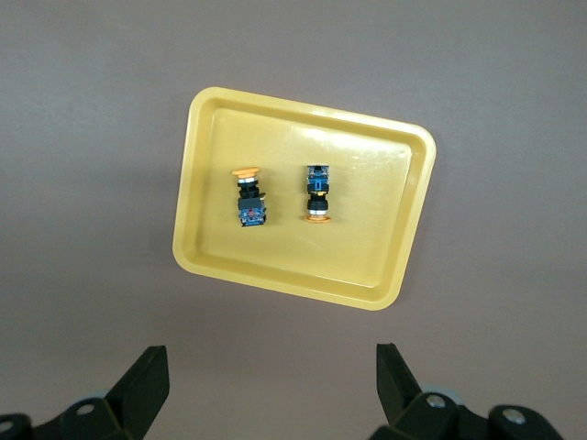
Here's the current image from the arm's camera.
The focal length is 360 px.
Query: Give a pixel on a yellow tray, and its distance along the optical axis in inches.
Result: <367, 252>, 21 inches
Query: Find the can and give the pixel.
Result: Not in view
